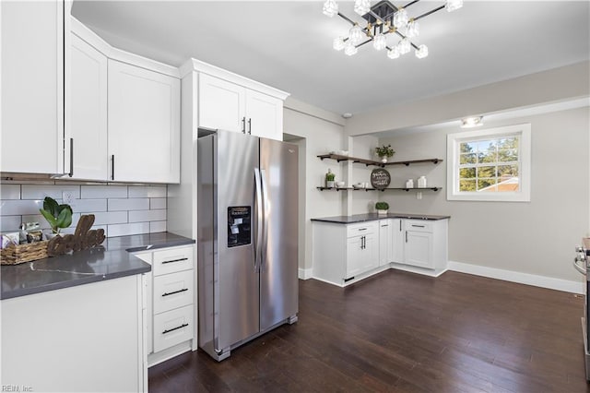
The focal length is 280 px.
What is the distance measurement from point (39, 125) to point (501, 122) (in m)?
5.21

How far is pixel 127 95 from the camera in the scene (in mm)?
2191

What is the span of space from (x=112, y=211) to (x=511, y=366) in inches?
132

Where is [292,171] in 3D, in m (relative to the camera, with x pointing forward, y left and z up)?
(2.70, 0.02, 0.24)

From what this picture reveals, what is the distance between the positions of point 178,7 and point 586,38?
321 cm

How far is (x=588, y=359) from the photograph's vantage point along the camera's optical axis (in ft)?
6.28

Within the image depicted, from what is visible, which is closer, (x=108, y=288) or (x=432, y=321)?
(x=108, y=288)

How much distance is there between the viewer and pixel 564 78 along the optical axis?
278 cm

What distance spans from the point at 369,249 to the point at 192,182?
288 cm

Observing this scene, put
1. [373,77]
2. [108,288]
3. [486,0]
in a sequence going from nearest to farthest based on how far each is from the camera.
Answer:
[108,288], [486,0], [373,77]

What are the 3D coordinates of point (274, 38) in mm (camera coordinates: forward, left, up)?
(2309, 170, 1296)

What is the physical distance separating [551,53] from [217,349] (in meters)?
3.81

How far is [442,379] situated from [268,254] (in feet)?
5.09

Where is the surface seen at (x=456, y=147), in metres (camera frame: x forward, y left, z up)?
(4.66, -2.68, 0.82)

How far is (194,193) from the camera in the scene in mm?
2328

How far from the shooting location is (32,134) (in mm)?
1314

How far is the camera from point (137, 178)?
226 cm

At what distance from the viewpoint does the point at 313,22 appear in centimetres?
210

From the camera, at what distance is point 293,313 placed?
2746 millimetres

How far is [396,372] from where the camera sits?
2010 mm

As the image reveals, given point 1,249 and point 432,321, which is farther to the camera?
point 432,321

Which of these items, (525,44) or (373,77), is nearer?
(525,44)

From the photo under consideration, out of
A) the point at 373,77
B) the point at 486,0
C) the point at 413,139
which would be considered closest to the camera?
the point at 486,0
